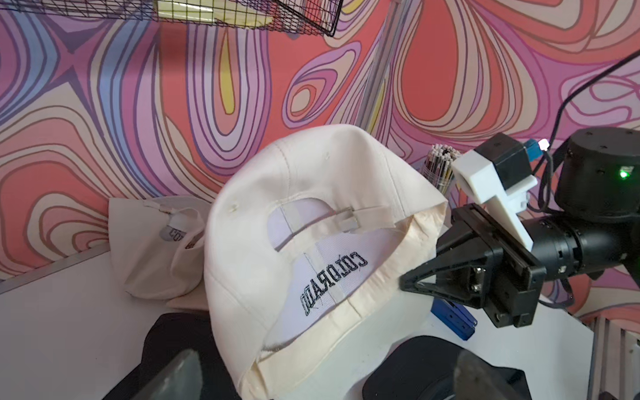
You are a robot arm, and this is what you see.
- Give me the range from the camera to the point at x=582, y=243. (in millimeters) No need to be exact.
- 257 mm
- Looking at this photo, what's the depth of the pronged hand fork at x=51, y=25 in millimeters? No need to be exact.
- This photo doesn't show any pronged hand fork.
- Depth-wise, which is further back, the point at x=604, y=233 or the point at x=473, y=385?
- The point at x=604, y=233
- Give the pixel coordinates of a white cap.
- x=154, y=251
